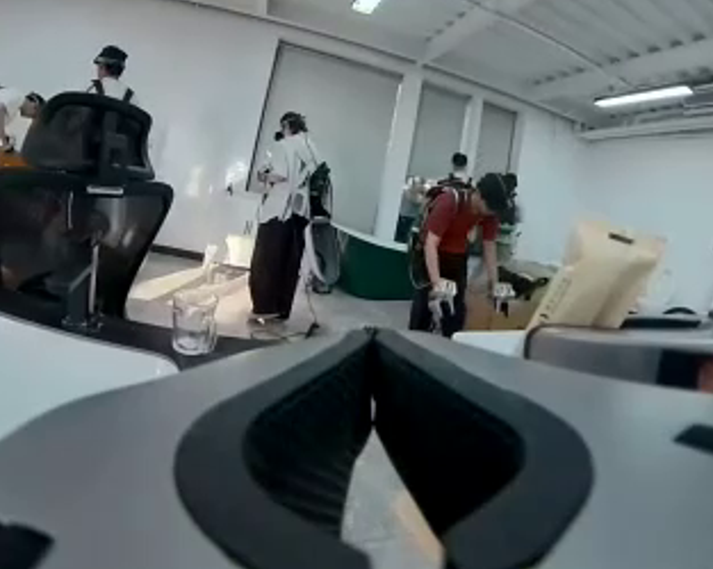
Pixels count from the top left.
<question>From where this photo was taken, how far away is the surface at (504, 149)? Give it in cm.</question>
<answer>412.2</answer>
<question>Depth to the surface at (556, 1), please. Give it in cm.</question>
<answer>182.2</answer>
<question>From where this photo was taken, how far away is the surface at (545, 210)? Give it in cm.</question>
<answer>447.4</answer>
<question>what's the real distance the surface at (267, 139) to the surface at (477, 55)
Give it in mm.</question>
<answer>2649</answer>
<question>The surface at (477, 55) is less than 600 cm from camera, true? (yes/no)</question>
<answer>yes</answer>
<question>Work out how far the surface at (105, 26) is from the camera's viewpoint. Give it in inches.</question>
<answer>96.3</answer>
